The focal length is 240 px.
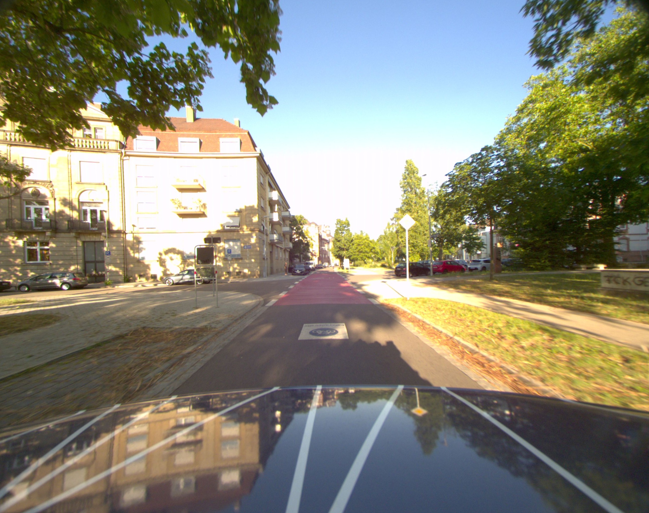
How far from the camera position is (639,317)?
5.33m

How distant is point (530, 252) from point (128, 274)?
37885 millimetres

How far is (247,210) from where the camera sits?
89.1 ft

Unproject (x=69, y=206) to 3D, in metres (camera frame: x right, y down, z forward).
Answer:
(-25.89, -5.05, 24.04)

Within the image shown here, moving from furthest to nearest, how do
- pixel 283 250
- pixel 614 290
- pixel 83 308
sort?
pixel 283 250 > pixel 83 308 > pixel 614 290

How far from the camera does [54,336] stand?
555 centimetres

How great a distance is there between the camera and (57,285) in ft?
64.4

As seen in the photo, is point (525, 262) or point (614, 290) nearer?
point (614, 290)

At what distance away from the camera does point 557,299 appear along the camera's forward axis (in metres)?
7.51

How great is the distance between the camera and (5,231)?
73.3ft

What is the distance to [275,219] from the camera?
119 feet

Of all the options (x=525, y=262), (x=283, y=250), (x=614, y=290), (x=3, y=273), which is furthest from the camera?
(x=283, y=250)

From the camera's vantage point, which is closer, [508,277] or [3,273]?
[508,277]

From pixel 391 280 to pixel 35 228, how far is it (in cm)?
3456

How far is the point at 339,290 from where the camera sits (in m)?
13.8

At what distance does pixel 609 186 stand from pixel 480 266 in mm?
11101

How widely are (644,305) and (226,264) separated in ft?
92.3

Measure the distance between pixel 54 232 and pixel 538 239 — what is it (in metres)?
43.1

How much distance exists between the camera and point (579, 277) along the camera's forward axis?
1275cm

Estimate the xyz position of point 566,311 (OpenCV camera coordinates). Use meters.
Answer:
(6.12, 1.40, 6.22)

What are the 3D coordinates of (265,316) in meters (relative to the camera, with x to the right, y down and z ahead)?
(-1.92, 1.93, 7.63)

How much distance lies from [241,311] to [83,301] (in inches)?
360
